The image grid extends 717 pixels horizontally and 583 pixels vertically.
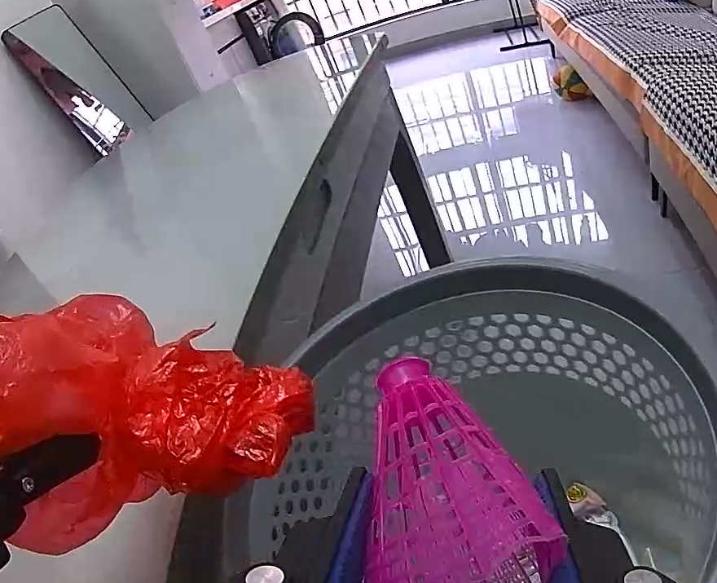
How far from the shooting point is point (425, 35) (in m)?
3.379

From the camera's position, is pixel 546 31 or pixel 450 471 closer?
pixel 450 471

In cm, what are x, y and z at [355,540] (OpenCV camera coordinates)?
(-0.2, 4.9, 9.1)

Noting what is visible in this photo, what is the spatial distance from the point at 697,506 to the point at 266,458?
0.649 feet

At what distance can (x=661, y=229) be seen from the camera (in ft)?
3.976

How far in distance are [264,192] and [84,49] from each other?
7.574 ft

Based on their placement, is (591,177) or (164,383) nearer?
(164,383)

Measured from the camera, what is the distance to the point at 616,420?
0.272 metres

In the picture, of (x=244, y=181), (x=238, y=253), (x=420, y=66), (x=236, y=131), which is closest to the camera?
(x=238, y=253)

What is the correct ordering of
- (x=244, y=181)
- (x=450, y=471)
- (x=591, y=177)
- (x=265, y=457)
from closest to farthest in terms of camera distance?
(x=450, y=471) < (x=265, y=457) < (x=244, y=181) < (x=591, y=177)

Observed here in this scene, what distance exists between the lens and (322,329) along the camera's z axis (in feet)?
0.983

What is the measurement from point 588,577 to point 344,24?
4.089m

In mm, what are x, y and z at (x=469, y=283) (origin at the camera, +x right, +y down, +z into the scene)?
(65, -5, 288)

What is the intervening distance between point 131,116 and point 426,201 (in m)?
1.929

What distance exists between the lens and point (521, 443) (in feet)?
1.129

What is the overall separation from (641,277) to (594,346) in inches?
40.61

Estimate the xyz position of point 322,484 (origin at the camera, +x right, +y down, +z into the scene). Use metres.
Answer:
(-0.026, 0.121, 0.302)

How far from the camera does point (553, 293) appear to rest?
0.265 metres

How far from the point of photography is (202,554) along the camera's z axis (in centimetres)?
21.4

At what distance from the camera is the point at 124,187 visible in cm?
73.5

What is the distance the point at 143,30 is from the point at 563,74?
1.935 meters

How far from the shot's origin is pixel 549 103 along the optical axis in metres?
2.033

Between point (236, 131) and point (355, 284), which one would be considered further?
point (236, 131)
